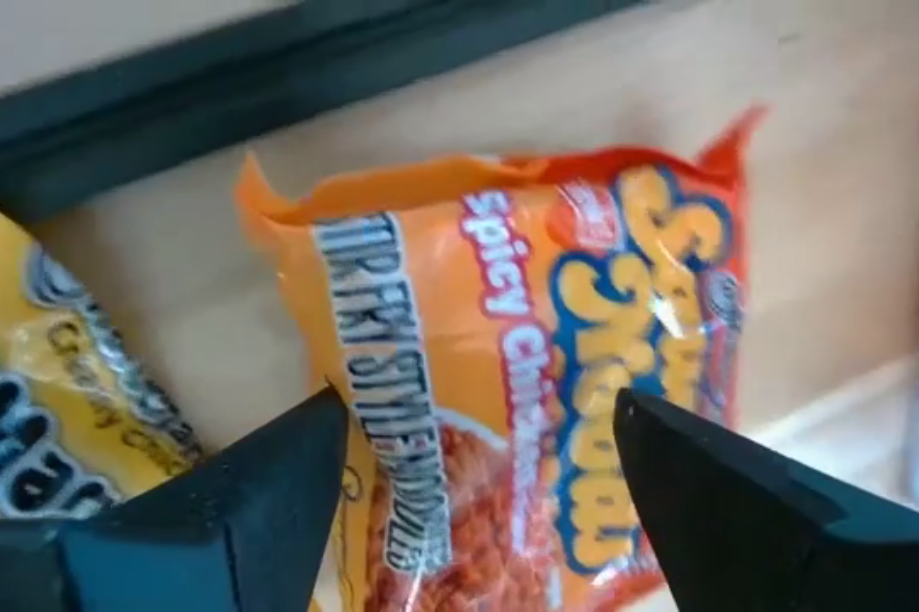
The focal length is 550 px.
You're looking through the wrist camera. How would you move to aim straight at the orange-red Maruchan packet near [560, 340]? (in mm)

right: 16 millimeters, then up: 13 millimeters

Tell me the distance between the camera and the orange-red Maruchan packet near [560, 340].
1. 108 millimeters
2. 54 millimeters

1. 108 millimeters

